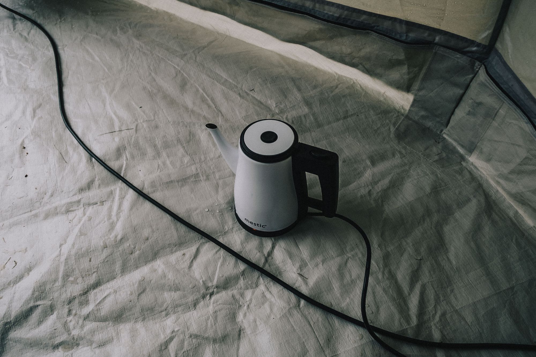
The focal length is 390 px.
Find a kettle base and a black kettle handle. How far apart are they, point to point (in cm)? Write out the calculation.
Kettle base: at (264, 232), depth ~ 72.6 cm
Black kettle handle: at (324, 174), depth ~ 60.7 cm
Offset across the image ~ 14.1 cm
Depth offset = 72.6 - 60.7 = 11.9 cm
Straight-line distance = sqrt(offset across the image**2 + depth offset**2) = sqrt(14.1**2 + 11.9**2) = 18.5 cm
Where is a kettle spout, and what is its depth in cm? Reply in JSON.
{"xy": [224, 147], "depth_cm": 69.1}
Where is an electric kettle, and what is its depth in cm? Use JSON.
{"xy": [277, 176], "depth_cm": 61.8}
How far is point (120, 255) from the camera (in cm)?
72.3
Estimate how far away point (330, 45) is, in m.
0.959
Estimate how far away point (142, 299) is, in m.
0.673
